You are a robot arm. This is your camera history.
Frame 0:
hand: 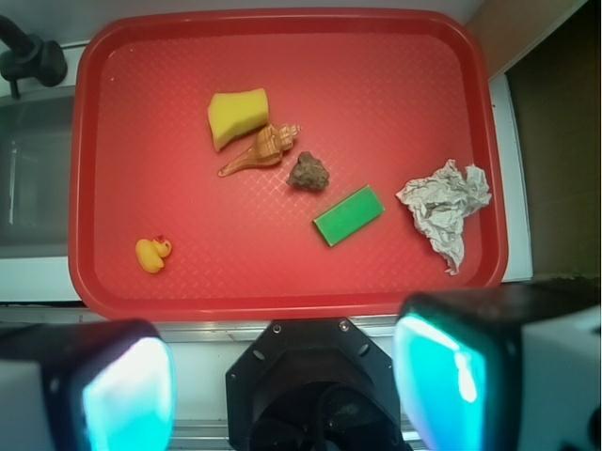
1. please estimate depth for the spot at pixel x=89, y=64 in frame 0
28.7 cm.
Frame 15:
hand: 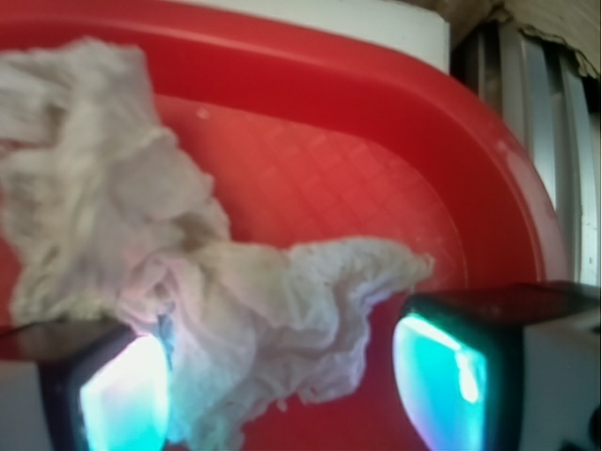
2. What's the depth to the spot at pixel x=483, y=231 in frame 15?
7.8 cm.
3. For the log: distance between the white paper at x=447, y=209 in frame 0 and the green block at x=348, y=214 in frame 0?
8.7 cm.
